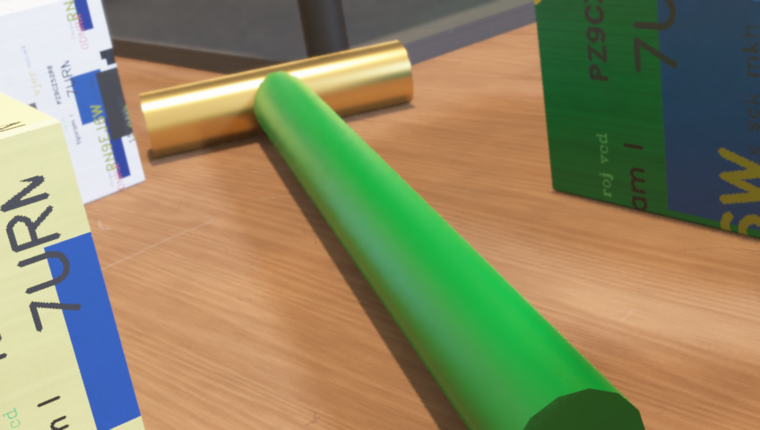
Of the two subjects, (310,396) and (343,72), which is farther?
(343,72)

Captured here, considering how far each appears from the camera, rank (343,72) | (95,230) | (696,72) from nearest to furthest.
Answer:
1. (696,72)
2. (95,230)
3. (343,72)

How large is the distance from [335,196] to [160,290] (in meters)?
0.058

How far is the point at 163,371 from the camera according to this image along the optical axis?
0.250m

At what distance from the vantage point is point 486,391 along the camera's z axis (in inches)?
7.09

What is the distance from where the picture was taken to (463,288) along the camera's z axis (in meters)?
0.208

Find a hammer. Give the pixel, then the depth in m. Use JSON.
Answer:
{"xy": [399, 237], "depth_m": 0.241}

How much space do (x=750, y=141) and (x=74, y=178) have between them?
16.6cm

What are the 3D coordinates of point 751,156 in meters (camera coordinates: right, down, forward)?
(0.093, -0.015, 0.260)

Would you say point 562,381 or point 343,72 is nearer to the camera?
point 562,381

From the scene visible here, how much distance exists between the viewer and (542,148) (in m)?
0.361

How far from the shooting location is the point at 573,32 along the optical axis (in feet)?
0.960

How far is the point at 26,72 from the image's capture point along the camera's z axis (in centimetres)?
35.6

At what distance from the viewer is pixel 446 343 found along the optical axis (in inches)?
7.84

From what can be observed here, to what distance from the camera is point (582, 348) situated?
0.229 m

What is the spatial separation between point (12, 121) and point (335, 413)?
0.090 m

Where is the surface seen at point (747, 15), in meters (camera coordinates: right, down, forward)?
(0.088, -0.048, 0.247)

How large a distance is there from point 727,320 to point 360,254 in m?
0.088
